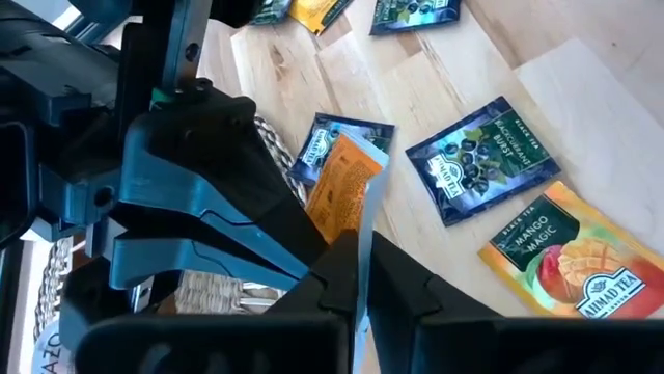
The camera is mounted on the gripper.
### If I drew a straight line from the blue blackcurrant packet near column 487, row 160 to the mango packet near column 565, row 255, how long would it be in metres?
Around 0.071 meters, point to point.

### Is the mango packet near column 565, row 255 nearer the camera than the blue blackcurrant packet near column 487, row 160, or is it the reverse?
The mango packet, I think.

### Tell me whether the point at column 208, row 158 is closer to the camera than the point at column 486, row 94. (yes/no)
Yes.

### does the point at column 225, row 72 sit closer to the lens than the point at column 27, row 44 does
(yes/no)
No.

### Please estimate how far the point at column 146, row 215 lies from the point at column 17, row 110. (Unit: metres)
Approximately 0.051 meters.

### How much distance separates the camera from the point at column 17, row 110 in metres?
Roughly 0.107 meters from the viewpoint.

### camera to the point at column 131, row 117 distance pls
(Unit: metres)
Estimated at 0.113 meters.

